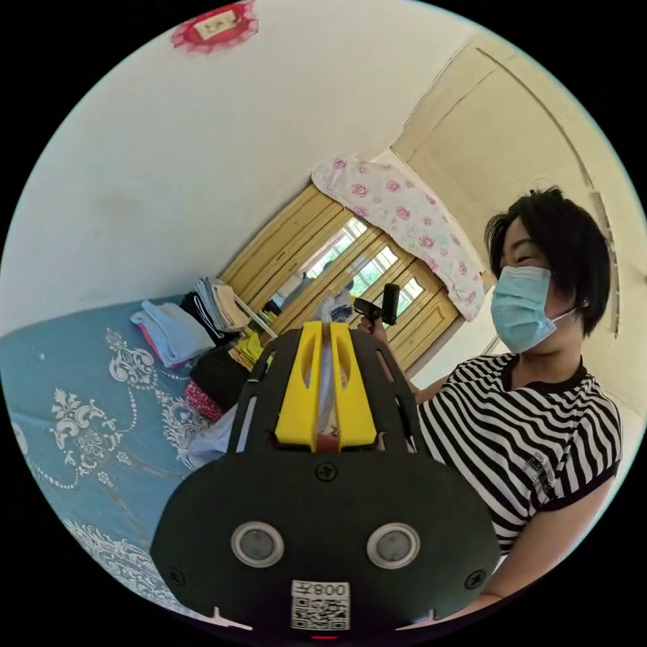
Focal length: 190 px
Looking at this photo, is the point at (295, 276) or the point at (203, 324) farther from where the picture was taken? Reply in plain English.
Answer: Of the pair the point at (295, 276) and the point at (203, 324), the one farther out is the point at (295, 276).
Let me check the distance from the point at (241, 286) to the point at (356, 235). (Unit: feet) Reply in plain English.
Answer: In the real scene, the point at (241, 286) and the point at (356, 235) are separated by 4.0 feet, point to point.
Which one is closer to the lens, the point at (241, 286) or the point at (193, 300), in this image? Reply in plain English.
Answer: Of the point at (241, 286) and the point at (193, 300), the lower depth value goes to the point at (193, 300).
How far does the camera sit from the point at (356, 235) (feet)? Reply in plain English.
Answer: The scene depth at the point at (356, 235) is 5.6 feet.
